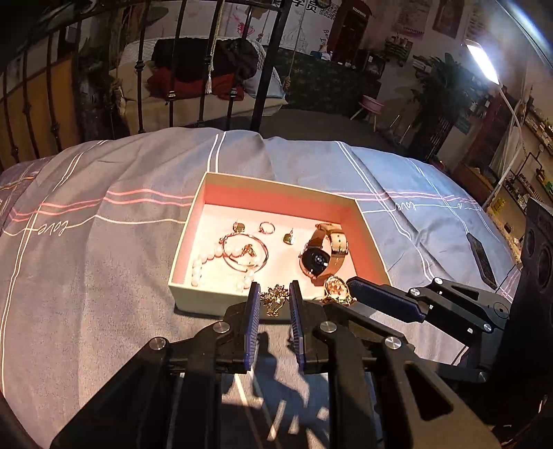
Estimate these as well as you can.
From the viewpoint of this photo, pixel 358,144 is 196.5 centimetres away.
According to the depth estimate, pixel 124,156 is 27.2 centimetres from the camera.
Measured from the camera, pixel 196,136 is 34.8 centimetres away.
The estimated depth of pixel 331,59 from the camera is 203.8 centimetres.
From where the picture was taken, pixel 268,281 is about 21.1 centimetres away.
